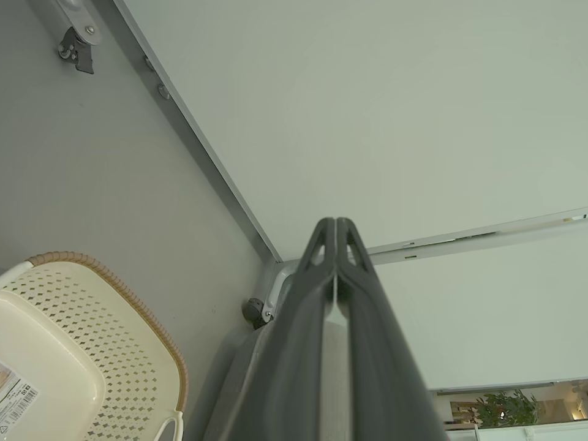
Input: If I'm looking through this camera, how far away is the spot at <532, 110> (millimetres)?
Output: The depth is 561mm.
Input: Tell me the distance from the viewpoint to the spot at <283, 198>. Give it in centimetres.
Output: Looks like 82.3cm.
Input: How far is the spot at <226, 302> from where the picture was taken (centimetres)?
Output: Maybe 81.3cm.
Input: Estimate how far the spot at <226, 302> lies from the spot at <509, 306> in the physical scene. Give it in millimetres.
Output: 920mm or so.
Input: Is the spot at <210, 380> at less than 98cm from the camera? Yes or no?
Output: Yes
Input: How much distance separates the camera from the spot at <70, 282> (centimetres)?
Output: The camera is 39.7cm from the spot at <70, 282>.
